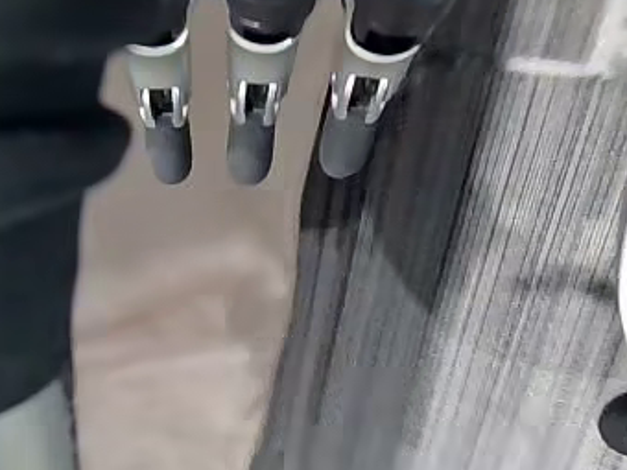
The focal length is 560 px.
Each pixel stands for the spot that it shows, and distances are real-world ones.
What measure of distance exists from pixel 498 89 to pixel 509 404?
33.4 centimetres

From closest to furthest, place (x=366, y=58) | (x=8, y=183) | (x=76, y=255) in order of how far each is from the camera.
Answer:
1. (x=8, y=183)
2. (x=76, y=255)
3. (x=366, y=58)

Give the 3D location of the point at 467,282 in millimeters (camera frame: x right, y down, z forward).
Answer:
(165, 55, 650)

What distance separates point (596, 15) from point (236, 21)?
555 millimetres

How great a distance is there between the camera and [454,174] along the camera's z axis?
2.111 feet

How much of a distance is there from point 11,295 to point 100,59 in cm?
3.0

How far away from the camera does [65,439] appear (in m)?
0.09

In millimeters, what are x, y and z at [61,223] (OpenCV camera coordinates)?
(-34, -2, 71)

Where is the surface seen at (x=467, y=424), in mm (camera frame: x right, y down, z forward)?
(176, 221, 667)

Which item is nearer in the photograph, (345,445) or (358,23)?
(358,23)

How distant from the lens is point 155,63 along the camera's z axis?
4.86 inches

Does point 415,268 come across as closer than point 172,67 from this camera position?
No

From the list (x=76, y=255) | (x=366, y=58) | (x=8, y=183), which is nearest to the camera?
(x=8, y=183)

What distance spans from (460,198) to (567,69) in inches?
5.81

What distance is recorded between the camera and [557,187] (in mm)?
609

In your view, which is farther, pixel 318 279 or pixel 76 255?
pixel 318 279

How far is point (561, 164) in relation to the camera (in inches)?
23.86

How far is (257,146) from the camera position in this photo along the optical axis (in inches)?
6.99

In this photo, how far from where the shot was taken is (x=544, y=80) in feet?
1.98

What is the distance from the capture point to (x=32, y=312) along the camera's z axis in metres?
0.07

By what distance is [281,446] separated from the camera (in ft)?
2.53

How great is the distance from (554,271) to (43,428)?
0.61 metres

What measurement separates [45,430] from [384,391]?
65.8 centimetres
